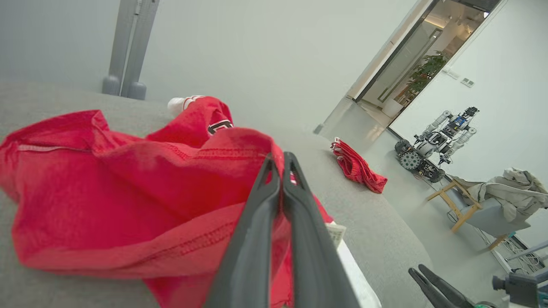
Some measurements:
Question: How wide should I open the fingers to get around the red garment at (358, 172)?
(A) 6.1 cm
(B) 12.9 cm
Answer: A

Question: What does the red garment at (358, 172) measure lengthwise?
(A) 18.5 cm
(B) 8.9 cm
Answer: A

